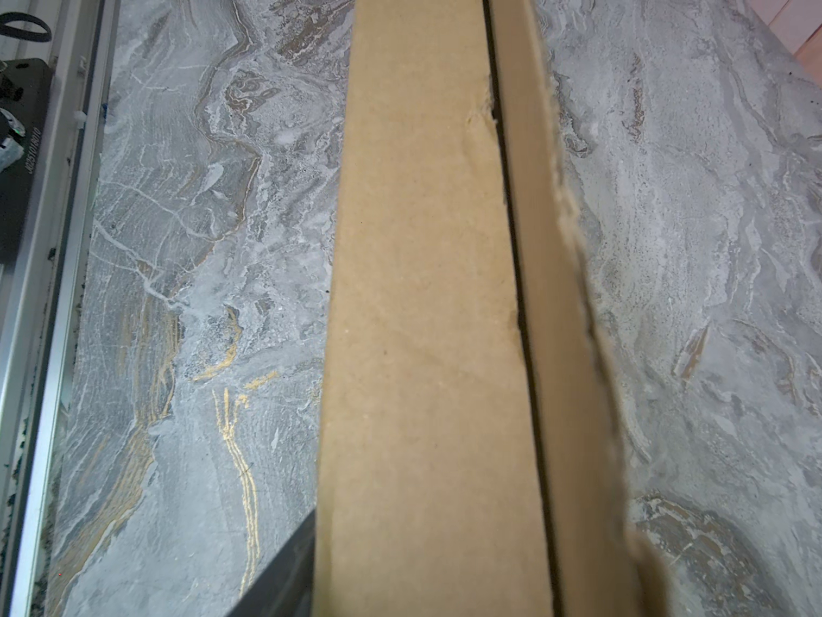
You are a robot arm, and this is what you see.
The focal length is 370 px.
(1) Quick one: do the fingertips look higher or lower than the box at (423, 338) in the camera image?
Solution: lower
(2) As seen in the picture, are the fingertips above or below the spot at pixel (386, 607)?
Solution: above
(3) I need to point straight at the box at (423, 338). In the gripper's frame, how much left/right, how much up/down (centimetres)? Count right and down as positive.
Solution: -0.1, -4.8
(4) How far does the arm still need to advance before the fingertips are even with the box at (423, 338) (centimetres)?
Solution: 0.7
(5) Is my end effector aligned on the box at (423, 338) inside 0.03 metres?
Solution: no
